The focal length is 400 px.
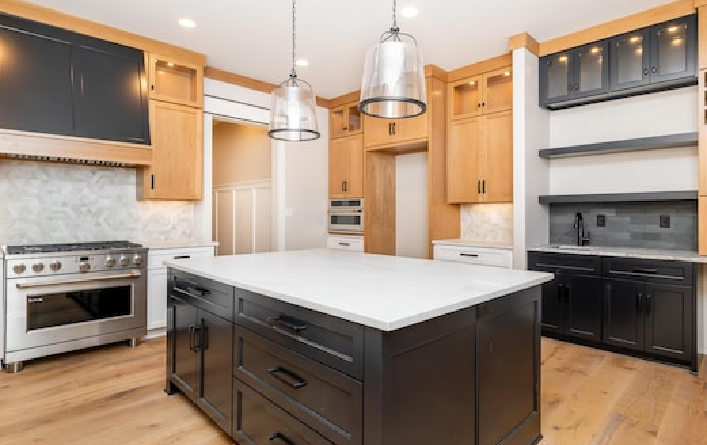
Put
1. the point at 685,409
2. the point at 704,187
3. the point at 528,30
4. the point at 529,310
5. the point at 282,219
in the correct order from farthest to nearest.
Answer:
the point at 282,219, the point at 528,30, the point at 704,187, the point at 685,409, the point at 529,310

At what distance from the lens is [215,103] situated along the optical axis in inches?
182

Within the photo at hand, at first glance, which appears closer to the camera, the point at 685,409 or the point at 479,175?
the point at 685,409

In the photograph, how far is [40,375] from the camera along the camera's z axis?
305 cm

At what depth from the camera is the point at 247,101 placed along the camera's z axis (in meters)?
4.91

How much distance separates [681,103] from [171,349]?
14.3 ft

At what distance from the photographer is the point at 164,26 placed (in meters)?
3.63

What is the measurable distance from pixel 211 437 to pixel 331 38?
3.33m

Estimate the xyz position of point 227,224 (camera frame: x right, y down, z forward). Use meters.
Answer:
(-2.12, 0.03, 6.97)

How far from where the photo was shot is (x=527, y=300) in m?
1.89

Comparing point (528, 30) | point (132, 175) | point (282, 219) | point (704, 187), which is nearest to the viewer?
point (704, 187)

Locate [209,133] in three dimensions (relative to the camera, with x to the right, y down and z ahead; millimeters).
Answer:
(-1577, -985, 4544)

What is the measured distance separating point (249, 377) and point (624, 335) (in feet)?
9.74

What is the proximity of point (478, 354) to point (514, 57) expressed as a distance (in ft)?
10.3

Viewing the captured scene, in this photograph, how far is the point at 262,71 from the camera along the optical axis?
469cm

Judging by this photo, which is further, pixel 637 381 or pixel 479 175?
pixel 479 175

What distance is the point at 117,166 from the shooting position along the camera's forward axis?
407 centimetres

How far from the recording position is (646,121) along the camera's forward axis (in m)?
3.46

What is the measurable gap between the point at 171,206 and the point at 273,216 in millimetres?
1316

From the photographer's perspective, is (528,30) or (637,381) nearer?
(637,381)

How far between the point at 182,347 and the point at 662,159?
405cm

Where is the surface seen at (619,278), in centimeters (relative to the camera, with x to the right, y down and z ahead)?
(216, 46, 318)

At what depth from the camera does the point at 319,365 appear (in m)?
1.48
